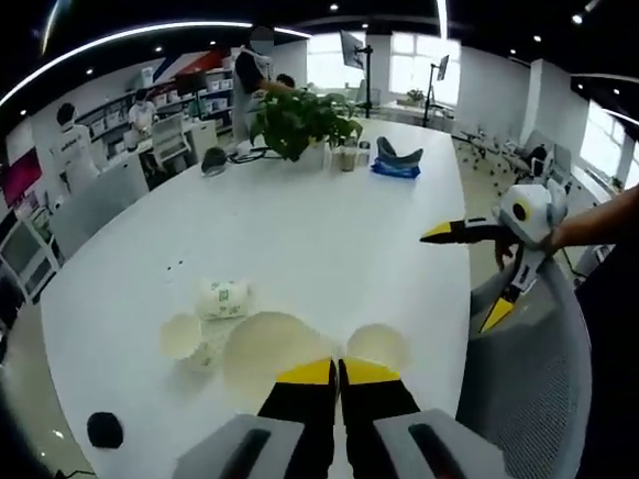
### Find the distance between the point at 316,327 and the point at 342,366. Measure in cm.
About 26 cm

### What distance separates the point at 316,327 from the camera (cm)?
About 34 cm

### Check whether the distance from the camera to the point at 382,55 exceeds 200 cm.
Yes

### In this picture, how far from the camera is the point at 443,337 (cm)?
About 31 cm

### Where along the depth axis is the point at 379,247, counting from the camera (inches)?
About 19 in

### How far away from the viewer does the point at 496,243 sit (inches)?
About 11 in

